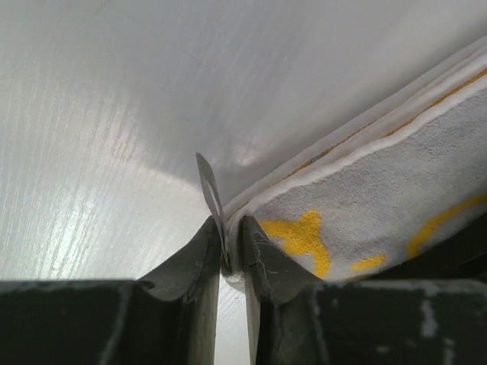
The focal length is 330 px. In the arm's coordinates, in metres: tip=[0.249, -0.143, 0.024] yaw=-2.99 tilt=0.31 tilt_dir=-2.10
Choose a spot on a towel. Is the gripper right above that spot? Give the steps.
Towel: pixel (442, 155)
Going straight down, the gripper lands at: (225, 202)
Offset right in the picture ≈ 0.099 m
Offset up in the picture ≈ 0.024 m
Picture right, in the arm's axes = (cos(yaw), sin(yaw)) = (cos(-2.99), sin(-2.99)) = (-0.989, -0.151)
Picture up, in the arm's axes = (-sin(yaw), cos(yaw)) = (0.151, -0.989)
Move = offset right · picture right + offset up · picture up = 0.099 · (-0.989, -0.151) + 0.024 · (0.151, -0.989) = (-0.094, -0.039) m
Goal = tip + move = (0.249, -0.143) + (-0.094, -0.039) = (0.155, -0.182) m
Distance to move = √((-0.094)² + (-0.039)²) = 0.102 m
Lined up (within 0.02 m)? 0.102 ≥ 0.02, so no
